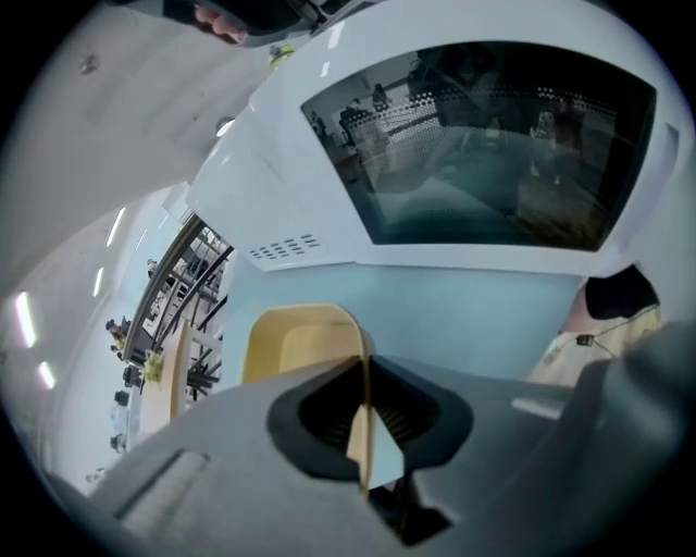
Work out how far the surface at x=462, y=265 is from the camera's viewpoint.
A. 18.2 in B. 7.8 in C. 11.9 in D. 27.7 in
B

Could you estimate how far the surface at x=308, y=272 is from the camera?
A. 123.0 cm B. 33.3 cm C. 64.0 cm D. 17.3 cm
B

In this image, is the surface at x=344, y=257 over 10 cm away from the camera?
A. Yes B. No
A

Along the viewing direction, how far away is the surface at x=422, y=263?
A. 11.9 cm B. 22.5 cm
B

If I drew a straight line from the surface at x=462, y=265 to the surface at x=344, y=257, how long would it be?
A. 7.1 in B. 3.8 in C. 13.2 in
A

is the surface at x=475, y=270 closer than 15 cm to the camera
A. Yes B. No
B

